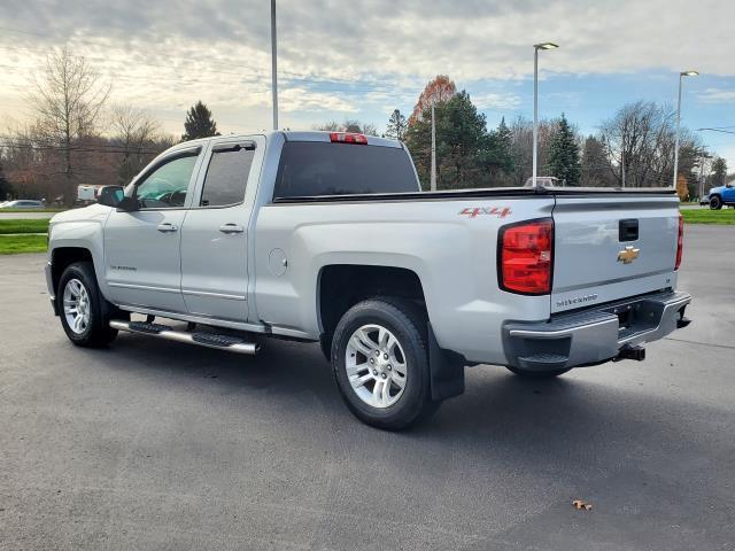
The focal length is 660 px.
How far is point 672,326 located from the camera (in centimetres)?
460

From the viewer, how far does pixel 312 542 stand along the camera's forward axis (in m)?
3.02

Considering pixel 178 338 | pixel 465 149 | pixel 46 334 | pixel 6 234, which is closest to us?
pixel 178 338

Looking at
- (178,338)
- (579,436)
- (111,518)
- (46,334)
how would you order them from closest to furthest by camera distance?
(111,518), (579,436), (178,338), (46,334)

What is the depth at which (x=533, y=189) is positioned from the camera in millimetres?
3676

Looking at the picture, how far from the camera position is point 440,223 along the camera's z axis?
3.95 meters

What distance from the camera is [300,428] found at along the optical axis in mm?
4535

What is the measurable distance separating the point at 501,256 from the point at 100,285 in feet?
14.8

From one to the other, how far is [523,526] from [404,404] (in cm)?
127

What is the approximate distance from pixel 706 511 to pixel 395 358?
78.0 inches

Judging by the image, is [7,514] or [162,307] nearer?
[7,514]

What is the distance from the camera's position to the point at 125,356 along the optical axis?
662cm

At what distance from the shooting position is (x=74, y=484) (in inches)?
143

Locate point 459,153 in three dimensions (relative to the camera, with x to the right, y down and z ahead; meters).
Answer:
(8.87, -11.74, 62.91)

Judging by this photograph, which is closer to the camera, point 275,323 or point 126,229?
point 275,323

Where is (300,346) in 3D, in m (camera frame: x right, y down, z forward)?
(-0.73, 0.77, 7.12)

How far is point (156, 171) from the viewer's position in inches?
246

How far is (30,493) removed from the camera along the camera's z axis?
3529 mm

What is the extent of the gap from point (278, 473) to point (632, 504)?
192 cm

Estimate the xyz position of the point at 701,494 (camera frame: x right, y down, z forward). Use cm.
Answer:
(179, 117, 351)

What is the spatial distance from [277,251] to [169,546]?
239cm

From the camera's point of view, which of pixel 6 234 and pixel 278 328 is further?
pixel 6 234

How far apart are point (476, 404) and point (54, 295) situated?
484 centimetres
